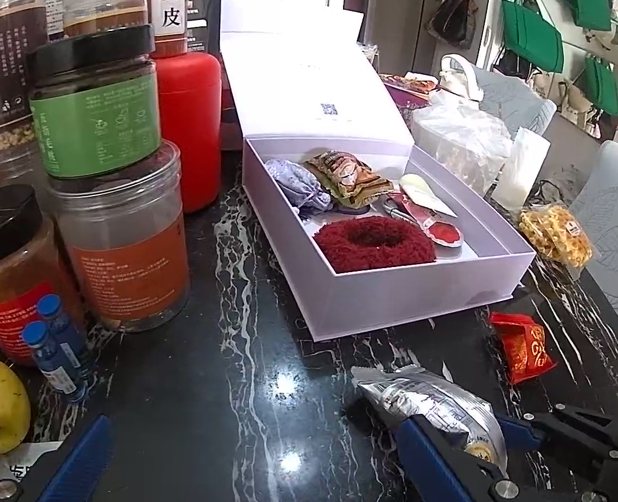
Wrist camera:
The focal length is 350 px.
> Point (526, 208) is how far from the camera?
The camera is 0.46 meters from point (526, 208).
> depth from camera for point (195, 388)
Estimated at 0.19 meters.
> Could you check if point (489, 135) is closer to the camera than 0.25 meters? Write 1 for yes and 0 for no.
0
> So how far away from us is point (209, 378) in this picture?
0.20 meters or so.
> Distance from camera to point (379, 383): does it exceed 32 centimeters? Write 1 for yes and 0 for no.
0
